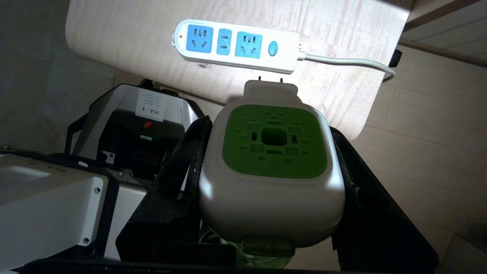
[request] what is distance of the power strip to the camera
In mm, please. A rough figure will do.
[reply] 350 millimetres
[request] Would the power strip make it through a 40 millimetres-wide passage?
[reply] no
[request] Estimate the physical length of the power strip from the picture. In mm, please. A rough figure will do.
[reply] 178 millimetres
